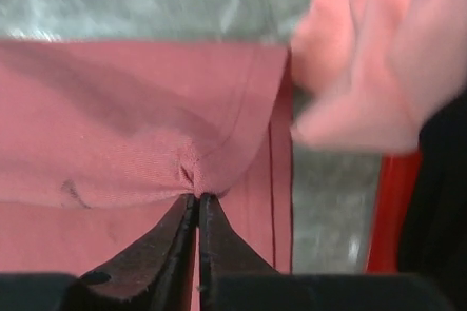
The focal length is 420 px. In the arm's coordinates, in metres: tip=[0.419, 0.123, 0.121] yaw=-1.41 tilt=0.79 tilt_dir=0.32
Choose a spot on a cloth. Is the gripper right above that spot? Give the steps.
Cloth: pixel (384, 44)
Going straight down, the gripper lands at: (233, 164)
Gap right in the image: about 0.067 m
Gap up in the image: about 0.057 m
Image right, in the arm's axes = (cos(yaw), sin(yaw)) = (cos(-1.41), sin(-1.41)) = (0.160, -0.987)
Image up, in the arm's axes = (-sin(yaw), cos(yaw)) = (0.987, 0.160)
Move = gap right * image right + gap up * image up = 0.067 * (0.160, -0.987) + 0.057 * (0.987, 0.160) = (0.067, -0.057) m
Goal = tip + move = (0.419, 0.123) + (0.067, -0.057) = (0.486, 0.066) m
Length of the move = sqrt(0.067^2 + (-0.057)^2) = 0.088 m
Lined up (within 0.02 m)? 0.088 >= 0.02, so no
